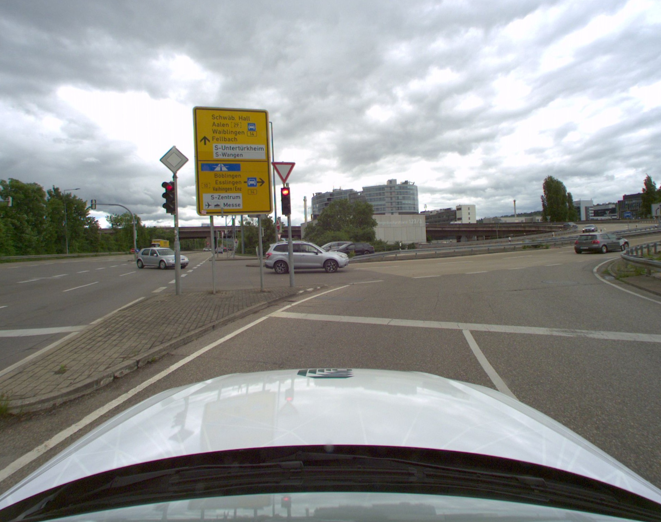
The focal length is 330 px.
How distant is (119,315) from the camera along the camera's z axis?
6638 millimetres

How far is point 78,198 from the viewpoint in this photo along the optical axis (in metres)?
54.6

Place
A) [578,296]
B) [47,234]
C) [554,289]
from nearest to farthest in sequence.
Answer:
[578,296]
[554,289]
[47,234]

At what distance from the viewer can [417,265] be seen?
20.7 m

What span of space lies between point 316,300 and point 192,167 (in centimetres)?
538

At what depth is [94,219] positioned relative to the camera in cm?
6441

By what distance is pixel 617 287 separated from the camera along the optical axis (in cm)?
1013

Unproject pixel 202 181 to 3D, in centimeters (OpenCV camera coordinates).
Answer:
(-383, -234, 977)

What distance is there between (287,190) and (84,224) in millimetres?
63078

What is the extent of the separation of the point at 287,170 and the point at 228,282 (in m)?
5.72

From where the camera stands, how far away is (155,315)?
6.63 meters

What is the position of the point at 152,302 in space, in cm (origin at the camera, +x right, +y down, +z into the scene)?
(-447, 101, 831)

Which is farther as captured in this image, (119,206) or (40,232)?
(40,232)

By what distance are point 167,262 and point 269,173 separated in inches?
584

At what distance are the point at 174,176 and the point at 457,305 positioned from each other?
8.50 m

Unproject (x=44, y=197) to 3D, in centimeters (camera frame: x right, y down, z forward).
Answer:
(-3825, -834, 4297)

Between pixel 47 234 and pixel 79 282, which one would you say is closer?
pixel 79 282

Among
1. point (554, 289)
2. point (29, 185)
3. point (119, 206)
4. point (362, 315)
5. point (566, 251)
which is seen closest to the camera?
point (362, 315)

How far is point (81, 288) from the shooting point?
12498 mm

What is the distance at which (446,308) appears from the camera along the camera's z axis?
7.53 meters

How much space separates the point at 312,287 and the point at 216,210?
3.84m

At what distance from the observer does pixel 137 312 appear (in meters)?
6.89

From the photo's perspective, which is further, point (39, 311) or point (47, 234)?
point (47, 234)
